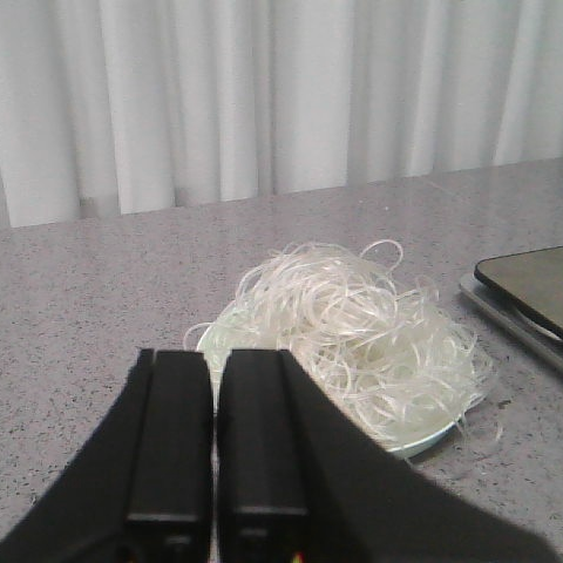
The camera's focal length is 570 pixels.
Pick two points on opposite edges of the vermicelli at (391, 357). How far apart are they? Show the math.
Physical size ≈ 19.4 cm
Opposite edges: (221, 312), (490, 383)
Size in the image = √((490 - 221)² + (383 - 312)²) = 278 px
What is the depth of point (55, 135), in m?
0.688
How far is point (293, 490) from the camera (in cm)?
7.9
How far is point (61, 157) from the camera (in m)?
0.700
